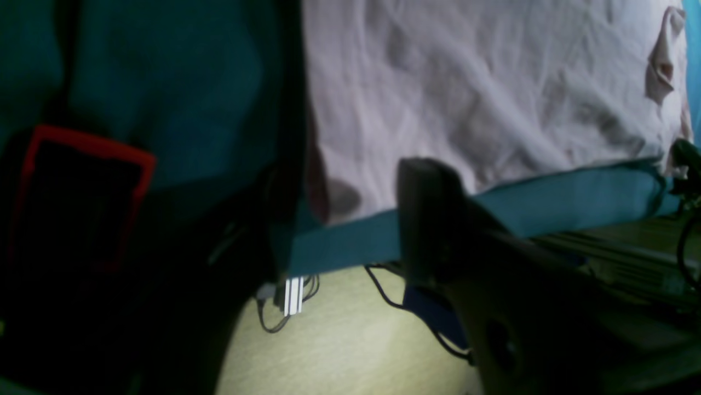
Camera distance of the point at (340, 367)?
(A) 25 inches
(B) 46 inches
B
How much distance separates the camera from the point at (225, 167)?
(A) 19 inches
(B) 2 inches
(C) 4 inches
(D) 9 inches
C
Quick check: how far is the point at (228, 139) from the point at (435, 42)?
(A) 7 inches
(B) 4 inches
B
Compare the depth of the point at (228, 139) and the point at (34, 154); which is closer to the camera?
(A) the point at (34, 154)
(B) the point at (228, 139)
A
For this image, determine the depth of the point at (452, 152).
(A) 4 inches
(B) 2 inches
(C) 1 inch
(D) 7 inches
D
